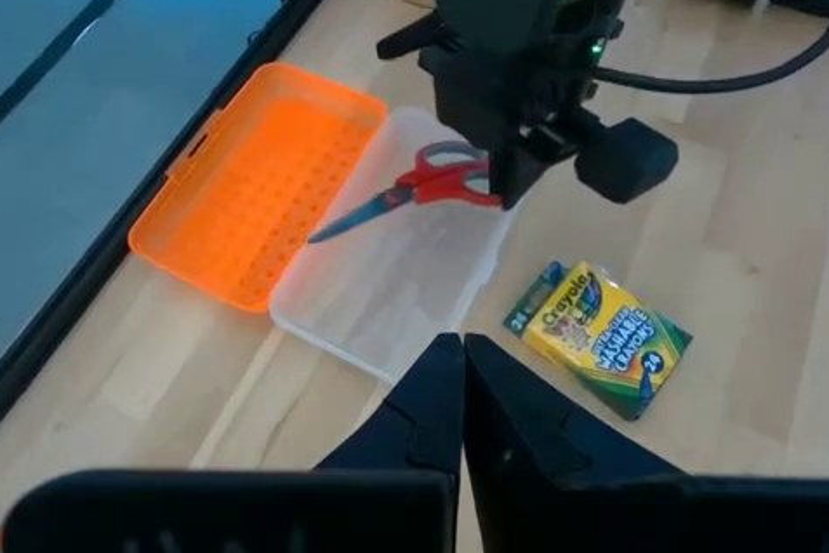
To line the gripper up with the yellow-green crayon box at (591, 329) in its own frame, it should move 12 cm to the right and 13 cm down.
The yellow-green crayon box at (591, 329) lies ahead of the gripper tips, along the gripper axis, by 27 cm.
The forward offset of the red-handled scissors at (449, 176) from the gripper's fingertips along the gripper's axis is 32 cm.
